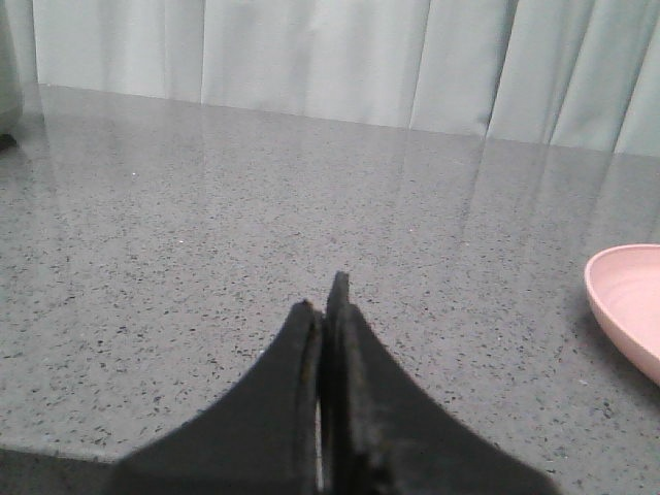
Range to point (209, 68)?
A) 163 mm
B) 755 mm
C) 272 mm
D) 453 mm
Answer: B) 755 mm
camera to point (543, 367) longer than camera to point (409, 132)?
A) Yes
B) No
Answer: B) No
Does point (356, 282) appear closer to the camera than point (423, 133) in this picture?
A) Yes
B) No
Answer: A) Yes
